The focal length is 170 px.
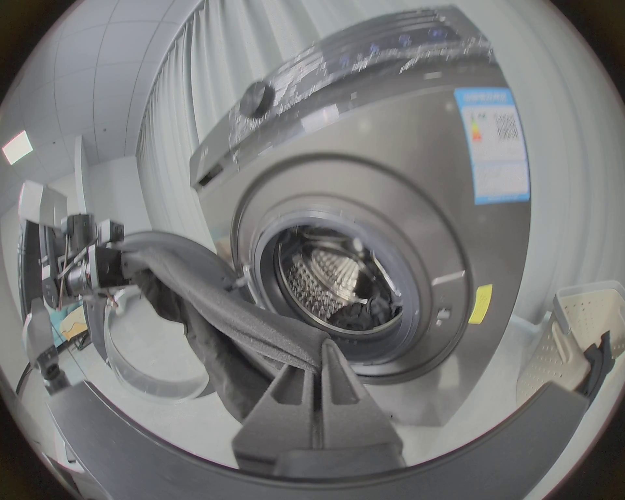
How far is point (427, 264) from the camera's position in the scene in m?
0.18

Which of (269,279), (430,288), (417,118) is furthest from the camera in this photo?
(269,279)

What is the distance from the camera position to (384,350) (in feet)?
0.85

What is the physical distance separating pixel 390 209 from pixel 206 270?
35.5 centimetres

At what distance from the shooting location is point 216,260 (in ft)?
1.10

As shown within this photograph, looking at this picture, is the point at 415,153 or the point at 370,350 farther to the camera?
the point at 370,350

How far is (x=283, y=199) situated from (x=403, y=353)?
1.053 feet

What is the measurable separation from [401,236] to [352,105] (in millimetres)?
157

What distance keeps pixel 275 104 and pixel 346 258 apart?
0.49 metres

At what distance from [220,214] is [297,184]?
215mm

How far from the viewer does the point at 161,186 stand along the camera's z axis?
1677 millimetres

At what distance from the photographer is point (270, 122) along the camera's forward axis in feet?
0.62

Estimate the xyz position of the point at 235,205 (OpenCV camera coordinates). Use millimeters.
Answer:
(-148, -83, 301)

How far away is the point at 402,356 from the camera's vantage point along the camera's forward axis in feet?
0.80

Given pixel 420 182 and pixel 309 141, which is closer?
pixel 420 182

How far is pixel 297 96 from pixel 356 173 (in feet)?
0.39

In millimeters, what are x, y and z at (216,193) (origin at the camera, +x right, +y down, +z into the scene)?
(-205, -119, 320)

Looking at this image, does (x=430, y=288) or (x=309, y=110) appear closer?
(x=309, y=110)

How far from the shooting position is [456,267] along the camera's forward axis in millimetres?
158

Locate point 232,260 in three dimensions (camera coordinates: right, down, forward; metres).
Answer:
(-0.194, 0.027, 0.386)

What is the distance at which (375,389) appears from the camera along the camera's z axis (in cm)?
30.3

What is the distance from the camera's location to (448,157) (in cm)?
12.1

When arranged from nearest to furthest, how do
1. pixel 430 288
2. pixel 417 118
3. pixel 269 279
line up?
pixel 417 118
pixel 430 288
pixel 269 279
